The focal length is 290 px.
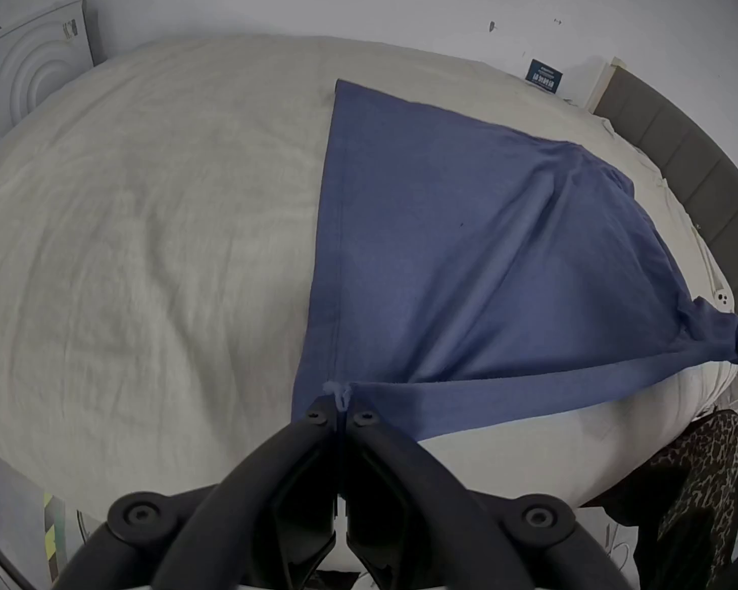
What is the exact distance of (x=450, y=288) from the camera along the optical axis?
20.0 centimetres

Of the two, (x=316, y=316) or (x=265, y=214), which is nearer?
(x=316, y=316)

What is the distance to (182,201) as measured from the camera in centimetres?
20.5

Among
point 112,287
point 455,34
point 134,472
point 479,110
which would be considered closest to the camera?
point 134,472

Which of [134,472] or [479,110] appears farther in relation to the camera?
[479,110]

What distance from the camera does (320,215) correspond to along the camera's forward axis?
8.85 inches

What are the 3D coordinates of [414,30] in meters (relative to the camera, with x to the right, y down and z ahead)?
(0.190, -0.933, 0.714)

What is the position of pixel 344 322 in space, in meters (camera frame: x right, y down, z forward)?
(-0.016, 0.018, 0.183)

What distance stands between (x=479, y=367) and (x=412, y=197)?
0.163m

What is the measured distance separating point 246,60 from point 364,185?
465 millimetres

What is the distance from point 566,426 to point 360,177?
284mm

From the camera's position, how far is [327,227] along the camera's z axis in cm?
22.0

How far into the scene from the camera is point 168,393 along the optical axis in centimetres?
13.6

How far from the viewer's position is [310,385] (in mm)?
157

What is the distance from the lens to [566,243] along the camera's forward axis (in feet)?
0.913

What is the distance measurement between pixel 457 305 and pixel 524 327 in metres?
0.067

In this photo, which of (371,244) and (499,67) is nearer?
(371,244)

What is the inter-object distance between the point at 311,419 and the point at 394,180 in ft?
0.777

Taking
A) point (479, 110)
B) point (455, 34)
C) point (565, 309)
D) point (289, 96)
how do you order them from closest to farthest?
point (565, 309) → point (289, 96) → point (479, 110) → point (455, 34)

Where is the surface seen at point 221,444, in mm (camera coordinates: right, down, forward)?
(-79, 85, 131)

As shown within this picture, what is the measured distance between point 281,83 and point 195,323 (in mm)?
397

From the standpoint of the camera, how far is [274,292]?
18.4 cm

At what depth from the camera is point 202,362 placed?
0.150 m
